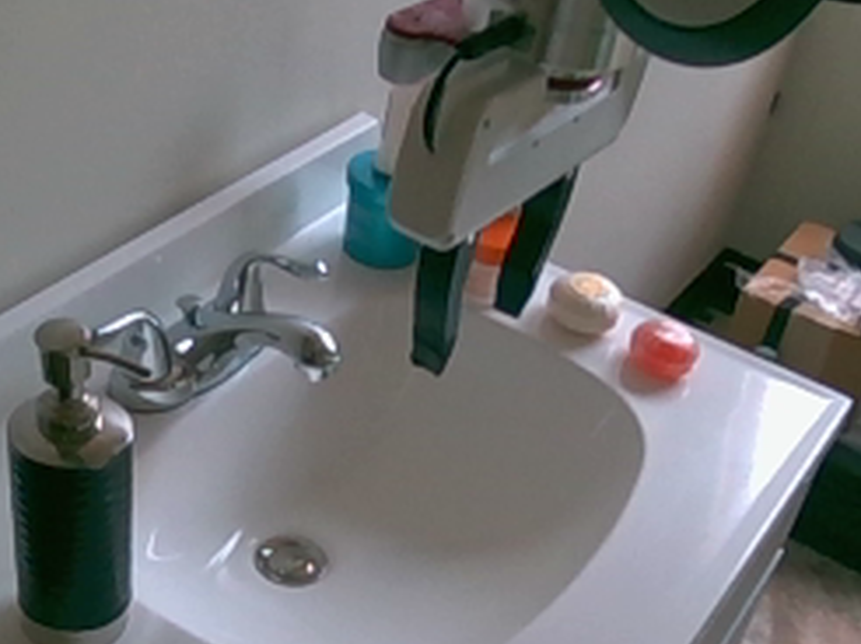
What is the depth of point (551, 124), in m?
0.695
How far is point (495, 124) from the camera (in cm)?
64.0
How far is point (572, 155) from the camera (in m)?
0.736
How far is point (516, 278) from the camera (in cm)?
80.5
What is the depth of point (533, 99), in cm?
66.2
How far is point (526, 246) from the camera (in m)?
0.791
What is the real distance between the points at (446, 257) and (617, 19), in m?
0.182
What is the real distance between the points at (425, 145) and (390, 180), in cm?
2.6
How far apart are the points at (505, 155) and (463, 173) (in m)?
0.040
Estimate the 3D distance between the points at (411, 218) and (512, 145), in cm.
6.5
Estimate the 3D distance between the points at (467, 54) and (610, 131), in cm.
17.6
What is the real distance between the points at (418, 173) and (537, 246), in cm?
16.3
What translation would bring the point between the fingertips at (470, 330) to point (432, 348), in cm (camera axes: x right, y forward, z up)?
-2.4, -4.1, -1.5
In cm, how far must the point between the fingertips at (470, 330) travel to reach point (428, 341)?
5.1
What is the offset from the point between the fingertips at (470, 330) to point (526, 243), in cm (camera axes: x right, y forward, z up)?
3.2, -0.1, 5.0
